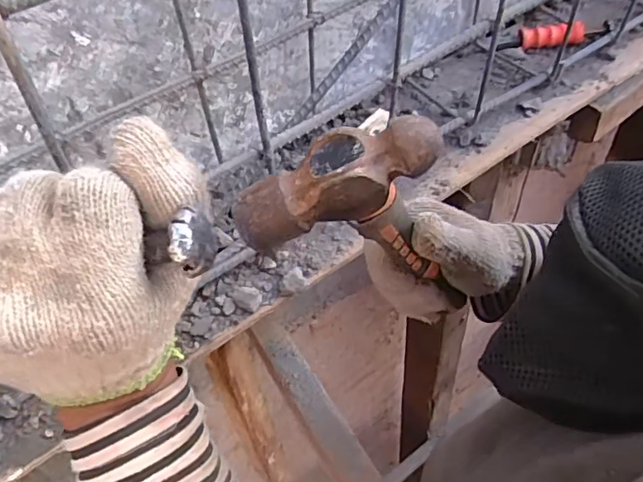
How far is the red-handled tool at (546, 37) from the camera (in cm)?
80.5
